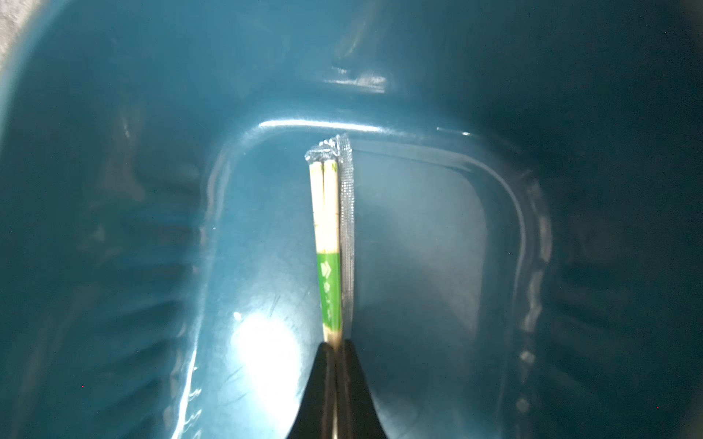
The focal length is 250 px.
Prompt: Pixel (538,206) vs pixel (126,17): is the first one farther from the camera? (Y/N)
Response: Y

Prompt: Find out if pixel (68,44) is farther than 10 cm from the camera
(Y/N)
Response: N

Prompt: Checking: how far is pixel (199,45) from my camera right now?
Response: 7.1 cm

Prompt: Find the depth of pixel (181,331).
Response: 11.1 cm

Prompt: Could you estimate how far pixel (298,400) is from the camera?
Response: 10.2 cm

